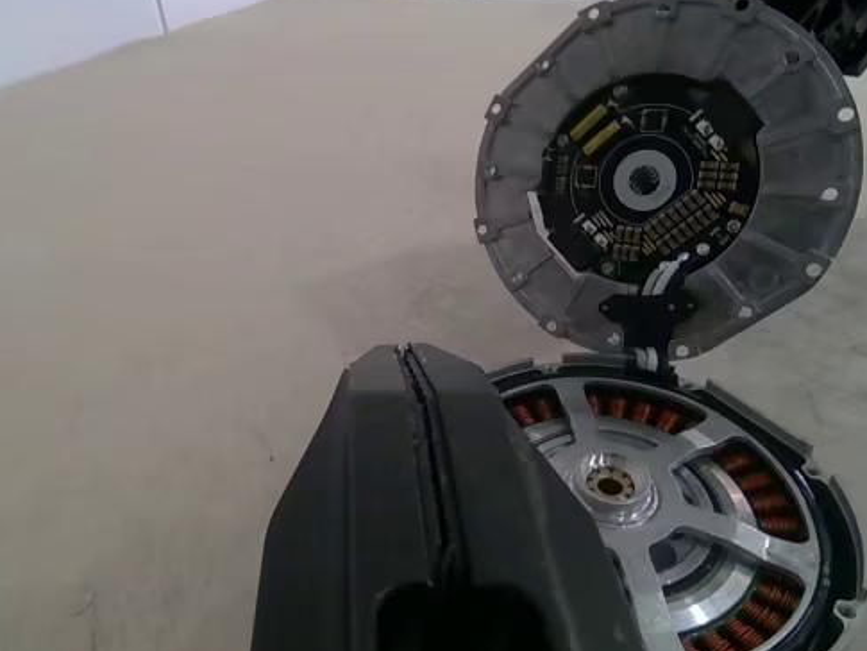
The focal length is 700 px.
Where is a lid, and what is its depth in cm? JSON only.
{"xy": [681, 133], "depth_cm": 16.5}
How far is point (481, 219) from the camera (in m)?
0.196
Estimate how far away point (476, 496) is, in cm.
6.4
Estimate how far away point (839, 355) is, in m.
0.213
